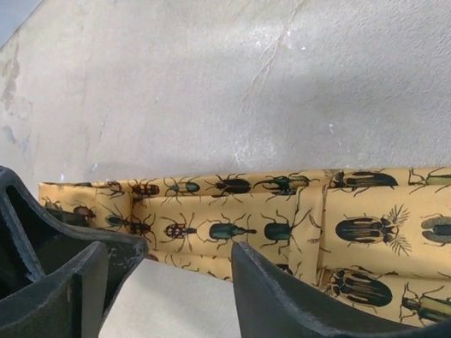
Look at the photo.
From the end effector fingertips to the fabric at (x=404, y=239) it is 93 millimeters.
